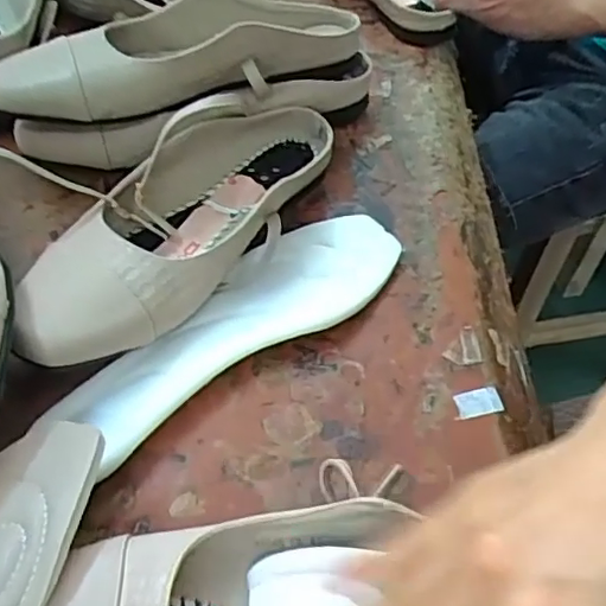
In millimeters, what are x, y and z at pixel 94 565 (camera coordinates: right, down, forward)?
(-87, 109, 284)

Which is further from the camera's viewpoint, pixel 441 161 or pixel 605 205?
pixel 605 205

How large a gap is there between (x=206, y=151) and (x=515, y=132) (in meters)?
0.34

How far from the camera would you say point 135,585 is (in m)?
0.27

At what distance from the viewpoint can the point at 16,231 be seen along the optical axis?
0.46 metres

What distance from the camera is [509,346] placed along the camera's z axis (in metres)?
0.41

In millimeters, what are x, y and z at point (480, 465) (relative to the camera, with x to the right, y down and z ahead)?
(92, 84, 355)

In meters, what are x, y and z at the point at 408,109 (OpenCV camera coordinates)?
(0.084, -0.154, 0.547)

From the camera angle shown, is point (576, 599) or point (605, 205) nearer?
point (576, 599)

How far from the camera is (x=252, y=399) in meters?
0.38

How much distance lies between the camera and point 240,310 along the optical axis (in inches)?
16.02

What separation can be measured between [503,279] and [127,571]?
1.024 feet

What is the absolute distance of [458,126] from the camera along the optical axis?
54.6cm

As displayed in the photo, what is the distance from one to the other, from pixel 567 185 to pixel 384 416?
391mm

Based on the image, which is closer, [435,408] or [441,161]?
[435,408]

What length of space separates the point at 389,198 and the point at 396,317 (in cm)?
10.7

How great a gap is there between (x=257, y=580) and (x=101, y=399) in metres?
0.14

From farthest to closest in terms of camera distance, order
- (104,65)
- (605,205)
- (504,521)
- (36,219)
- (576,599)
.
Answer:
(605,205) → (36,219) → (104,65) → (504,521) → (576,599)

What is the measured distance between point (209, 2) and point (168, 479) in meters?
0.33

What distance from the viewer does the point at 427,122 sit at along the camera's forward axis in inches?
21.02

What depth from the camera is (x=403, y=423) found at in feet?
1.22

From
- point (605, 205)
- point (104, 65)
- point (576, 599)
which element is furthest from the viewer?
point (605, 205)

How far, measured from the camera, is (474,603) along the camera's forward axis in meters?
0.23
